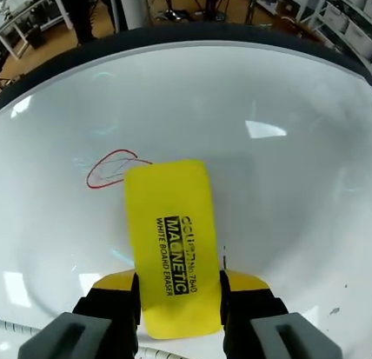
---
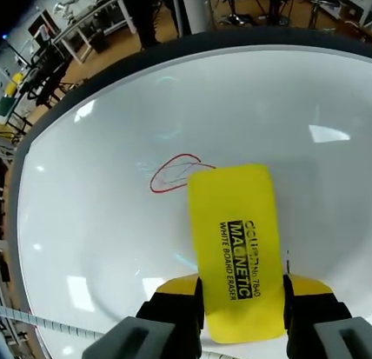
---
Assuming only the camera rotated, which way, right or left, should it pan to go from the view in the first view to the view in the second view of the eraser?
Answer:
left
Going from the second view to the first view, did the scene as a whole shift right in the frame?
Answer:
no
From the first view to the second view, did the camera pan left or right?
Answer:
left
